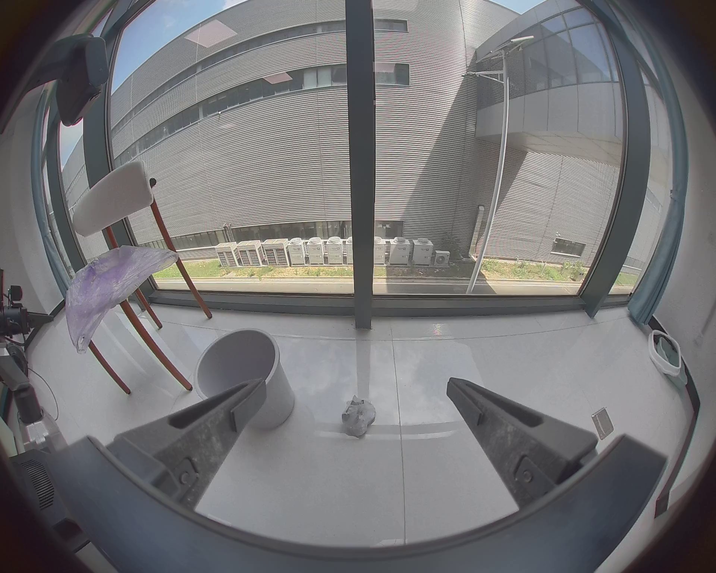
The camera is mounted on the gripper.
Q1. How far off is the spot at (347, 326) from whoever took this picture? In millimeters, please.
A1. Approximately 815 mm.

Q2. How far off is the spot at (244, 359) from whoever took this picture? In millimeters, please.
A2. Approximately 510 mm.

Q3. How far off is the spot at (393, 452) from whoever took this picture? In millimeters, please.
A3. Approximately 415 mm.

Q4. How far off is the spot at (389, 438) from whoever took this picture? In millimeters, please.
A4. Approximately 446 mm.

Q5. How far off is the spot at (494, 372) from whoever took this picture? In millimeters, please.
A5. Approximately 582 mm.

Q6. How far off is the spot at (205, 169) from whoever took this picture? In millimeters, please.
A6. Approximately 614 mm.

